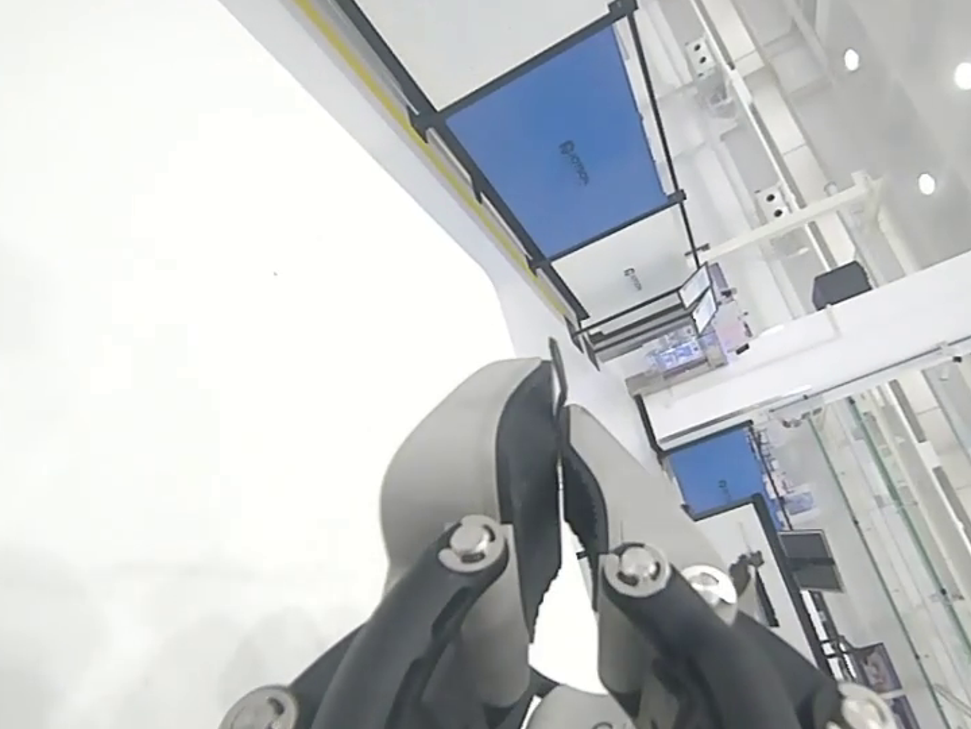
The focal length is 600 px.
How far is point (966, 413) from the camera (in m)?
3.98
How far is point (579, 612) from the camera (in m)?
0.63
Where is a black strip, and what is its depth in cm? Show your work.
Position in the image: (622, 8)
Opposite edges: (448, 118), (634, 0)
Size in pixels = sqrt((634 - 448)**2 + (118 - 0)**2) = 220 px
Physical size ~ 75.3 cm
Distance from the camera = focal length * physical size / size in pixels = 600 * 75.3 / 220 = 205.4 cm
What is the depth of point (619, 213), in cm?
282.1
